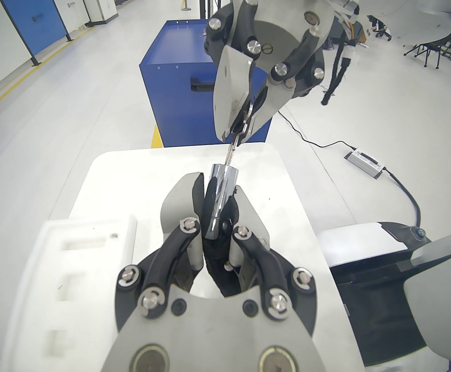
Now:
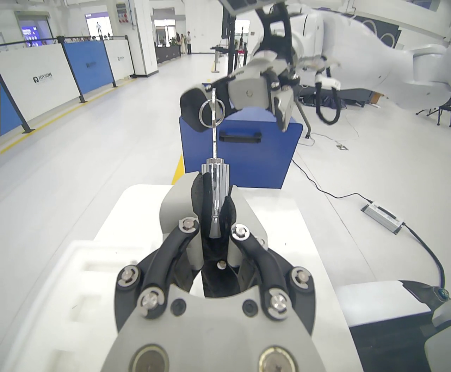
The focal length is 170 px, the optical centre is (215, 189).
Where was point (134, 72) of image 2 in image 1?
[90, 20]
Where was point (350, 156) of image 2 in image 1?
[336, 102]
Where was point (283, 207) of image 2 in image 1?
[267, 161]
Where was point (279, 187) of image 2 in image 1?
[263, 140]
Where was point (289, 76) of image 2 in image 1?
moved
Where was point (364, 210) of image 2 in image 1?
[347, 157]
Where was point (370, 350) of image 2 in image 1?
[350, 285]
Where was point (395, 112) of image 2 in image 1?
[383, 53]
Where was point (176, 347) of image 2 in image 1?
on the gripper
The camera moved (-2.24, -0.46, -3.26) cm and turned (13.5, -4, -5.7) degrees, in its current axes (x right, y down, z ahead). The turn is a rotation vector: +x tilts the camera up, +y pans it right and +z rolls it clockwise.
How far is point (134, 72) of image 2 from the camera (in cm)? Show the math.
Match in image 1: (90, 20)
Lens distortion: too large to triangulate
Depth by eye ≈ 522.7 cm
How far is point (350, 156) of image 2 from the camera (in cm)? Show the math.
Match in image 1: (336, 102)
Lens distortion: too large to triangulate
Depth by eye ≈ 200.7 cm
